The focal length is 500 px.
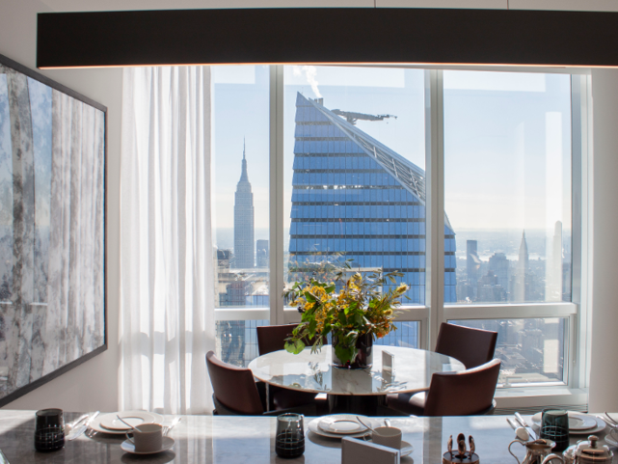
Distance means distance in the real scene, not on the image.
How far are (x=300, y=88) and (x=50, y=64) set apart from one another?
2858mm

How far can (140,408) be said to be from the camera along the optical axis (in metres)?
3.93

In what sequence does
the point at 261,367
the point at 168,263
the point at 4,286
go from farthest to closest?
the point at 168,263
the point at 261,367
the point at 4,286

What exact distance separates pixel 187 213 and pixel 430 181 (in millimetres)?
2041

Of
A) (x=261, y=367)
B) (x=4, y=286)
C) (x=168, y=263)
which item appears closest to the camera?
(x=4, y=286)

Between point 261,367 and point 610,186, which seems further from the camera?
point 610,186

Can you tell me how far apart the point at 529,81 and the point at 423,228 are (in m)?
1.60

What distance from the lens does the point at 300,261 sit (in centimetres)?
423

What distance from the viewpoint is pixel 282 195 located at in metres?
4.20

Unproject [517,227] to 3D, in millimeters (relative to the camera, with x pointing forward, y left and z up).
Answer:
(4445, -1824, 42)

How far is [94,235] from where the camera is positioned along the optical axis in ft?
11.3

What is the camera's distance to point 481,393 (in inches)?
98.9

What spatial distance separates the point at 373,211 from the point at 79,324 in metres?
2.44

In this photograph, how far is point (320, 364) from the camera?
2.94 meters

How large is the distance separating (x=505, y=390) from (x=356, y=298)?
96.0 inches

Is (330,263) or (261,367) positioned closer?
(261,367)

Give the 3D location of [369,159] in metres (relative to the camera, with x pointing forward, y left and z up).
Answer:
(4.30, -0.52, 0.62)

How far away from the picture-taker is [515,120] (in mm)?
4454

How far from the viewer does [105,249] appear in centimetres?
362

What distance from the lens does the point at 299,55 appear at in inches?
60.1

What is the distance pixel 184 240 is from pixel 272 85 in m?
1.47

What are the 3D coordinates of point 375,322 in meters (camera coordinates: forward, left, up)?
(2.69, -0.36, -0.49)
